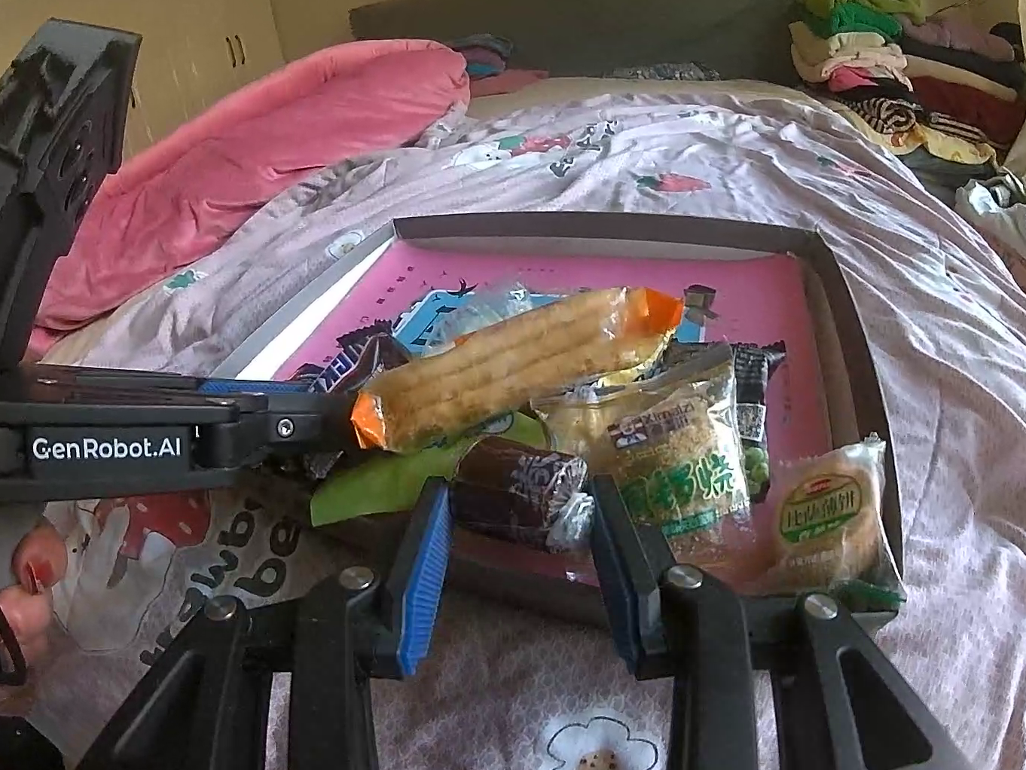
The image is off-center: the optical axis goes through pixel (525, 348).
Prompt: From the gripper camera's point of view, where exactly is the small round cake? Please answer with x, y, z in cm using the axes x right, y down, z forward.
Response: (8.3, 3.9, 10.1)

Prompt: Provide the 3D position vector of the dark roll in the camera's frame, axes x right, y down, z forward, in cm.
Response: (-0.1, 2.9, 10.8)

